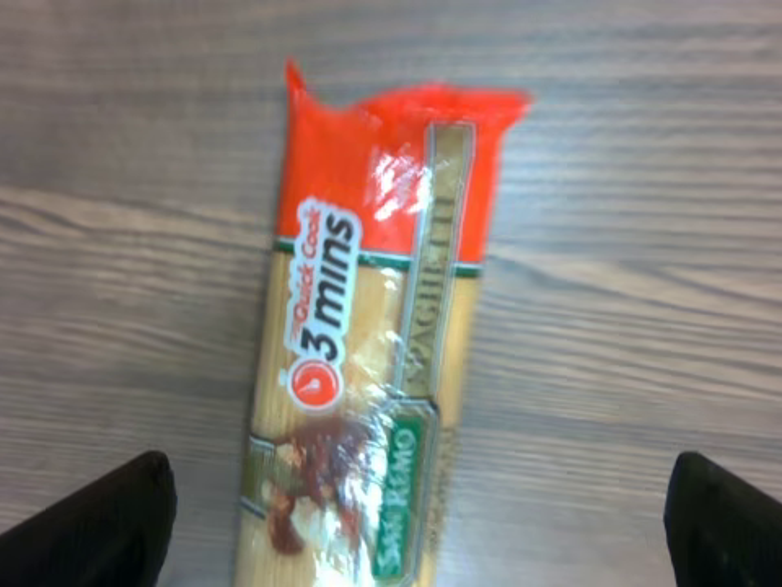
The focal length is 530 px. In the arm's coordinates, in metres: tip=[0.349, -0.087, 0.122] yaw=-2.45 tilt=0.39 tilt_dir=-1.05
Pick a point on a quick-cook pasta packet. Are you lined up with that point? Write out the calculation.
Quick-cook pasta packet: at (390, 172)
Going straight down, the gripper lands at: (390, 367)
Error right in the picture ~ -0.001 m
Error up in the picture ~ 0.070 m
Picture right, in the arm's axes = (cos(yaw), sin(yaw)) = (cos(-2.45), sin(-2.45)) = (-0.770, -0.638)
Picture up, in the arm's axes = (-sin(yaw), cos(yaw)) = (0.638, -0.770)
Move = error right * picture right + error up * picture up = -0.001 * (-0.770, -0.638) + 0.070 * (0.638, -0.770) = (0.045, -0.053) m
Goal = tip + move = (0.349, -0.087) + (0.045, -0.053) = (0.394, -0.140) m
Length of the move = sqrt(0.045**2 + (-0.053)**2) = 0.070 m
Lined up (within 0.02 m)? 0.070 >= 0.02, so no
